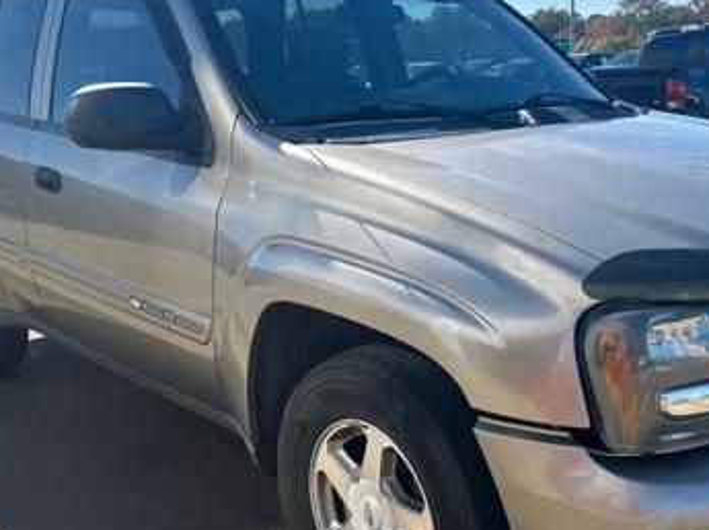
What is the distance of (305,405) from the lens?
270cm

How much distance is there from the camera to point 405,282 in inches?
93.4

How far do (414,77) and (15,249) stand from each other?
1.78 m

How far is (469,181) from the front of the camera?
2.54m

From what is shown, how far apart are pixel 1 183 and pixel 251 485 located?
5.10 feet

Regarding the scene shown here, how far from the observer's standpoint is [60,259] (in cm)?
383

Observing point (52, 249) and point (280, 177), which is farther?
point (52, 249)

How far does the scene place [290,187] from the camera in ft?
9.10

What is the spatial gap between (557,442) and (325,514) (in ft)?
3.13

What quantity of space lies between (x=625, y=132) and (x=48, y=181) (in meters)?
2.04

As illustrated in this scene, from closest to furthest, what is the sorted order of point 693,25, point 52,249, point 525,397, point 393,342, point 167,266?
point 525,397 < point 393,342 < point 167,266 < point 52,249 < point 693,25

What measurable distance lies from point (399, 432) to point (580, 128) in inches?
52.4

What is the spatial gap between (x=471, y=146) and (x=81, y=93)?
1123 mm

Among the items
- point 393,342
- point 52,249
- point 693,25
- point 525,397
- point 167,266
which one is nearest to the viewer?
point 525,397

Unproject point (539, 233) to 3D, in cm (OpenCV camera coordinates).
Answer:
(41, -7, 226)

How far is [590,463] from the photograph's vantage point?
6.76 ft

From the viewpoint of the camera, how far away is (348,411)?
8.39 ft

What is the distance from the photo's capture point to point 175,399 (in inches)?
138

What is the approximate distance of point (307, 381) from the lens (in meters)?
2.71

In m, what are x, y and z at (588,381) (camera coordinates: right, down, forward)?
(0.48, 0.24, 2.07)

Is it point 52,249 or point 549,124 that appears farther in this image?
point 52,249

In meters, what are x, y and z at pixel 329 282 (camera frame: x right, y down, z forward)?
(-0.06, 0.04, 2.57)

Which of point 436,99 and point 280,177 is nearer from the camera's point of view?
point 280,177
